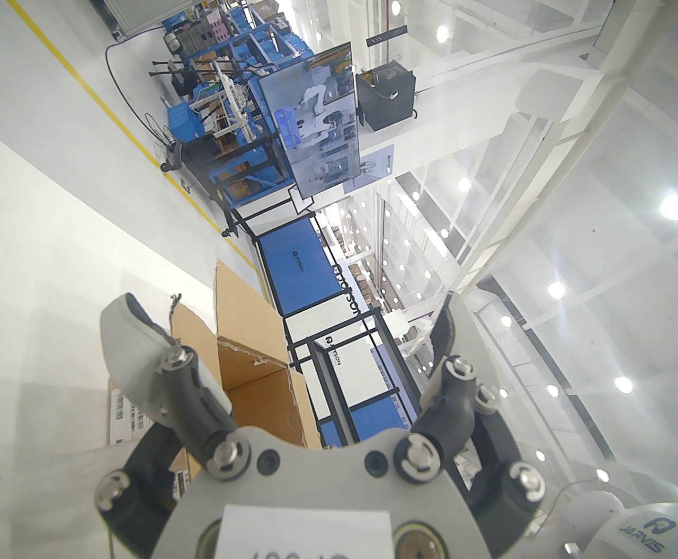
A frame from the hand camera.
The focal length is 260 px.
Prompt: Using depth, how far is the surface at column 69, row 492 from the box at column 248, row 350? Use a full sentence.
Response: The surface at column 69, row 492 and the box at column 248, row 350 sit about 0.25 m from each other.

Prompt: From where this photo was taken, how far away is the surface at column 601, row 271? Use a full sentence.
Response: The depth of the surface at column 601, row 271 is 5.96 m.

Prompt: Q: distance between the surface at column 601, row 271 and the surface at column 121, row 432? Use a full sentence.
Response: The real-world distance between the surface at column 601, row 271 and the surface at column 121, row 432 is approximately 9.25 m.

